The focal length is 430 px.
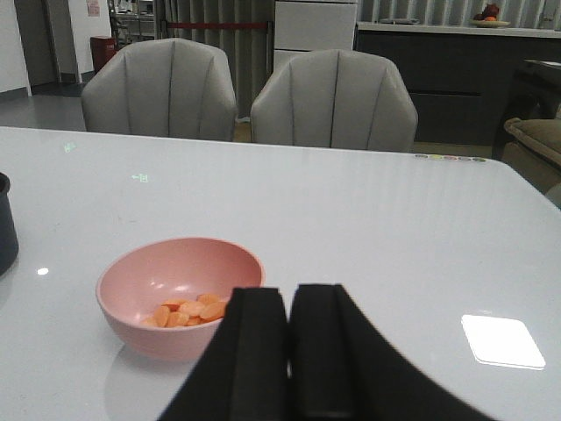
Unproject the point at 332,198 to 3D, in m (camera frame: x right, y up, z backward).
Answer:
(0.085, 0.003, -0.673)

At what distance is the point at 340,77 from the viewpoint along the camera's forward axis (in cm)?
130.0

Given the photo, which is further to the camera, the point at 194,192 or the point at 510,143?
the point at 510,143

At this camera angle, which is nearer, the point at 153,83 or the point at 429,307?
the point at 429,307

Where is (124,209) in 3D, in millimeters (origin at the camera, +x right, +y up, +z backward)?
(-218, -13, -613)

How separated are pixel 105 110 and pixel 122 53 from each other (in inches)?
7.55

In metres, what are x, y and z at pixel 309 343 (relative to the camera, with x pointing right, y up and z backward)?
(0.007, -0.031, -0.093)

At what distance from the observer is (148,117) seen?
1.386 metres

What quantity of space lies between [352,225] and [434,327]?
0.209 m

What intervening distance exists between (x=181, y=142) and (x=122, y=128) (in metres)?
0.529

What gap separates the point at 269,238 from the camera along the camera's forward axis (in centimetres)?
55.0

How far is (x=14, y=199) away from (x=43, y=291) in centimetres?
26.4

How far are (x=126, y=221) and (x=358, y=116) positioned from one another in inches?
34.54

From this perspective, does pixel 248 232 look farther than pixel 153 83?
No

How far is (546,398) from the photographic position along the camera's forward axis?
33.1 centimetres

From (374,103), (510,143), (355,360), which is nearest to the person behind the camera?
(355,360)

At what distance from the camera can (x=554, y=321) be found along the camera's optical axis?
1.373 feet

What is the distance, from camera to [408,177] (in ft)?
2.524

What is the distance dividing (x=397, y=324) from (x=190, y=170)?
0.480 m

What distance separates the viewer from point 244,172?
0.767 meters

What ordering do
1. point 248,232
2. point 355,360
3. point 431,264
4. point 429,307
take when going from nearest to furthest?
point 355,360 < point 429,307 < point 431,264 < point 248,232

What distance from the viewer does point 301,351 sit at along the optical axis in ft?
0.299

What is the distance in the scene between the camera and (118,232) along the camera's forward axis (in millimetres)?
547
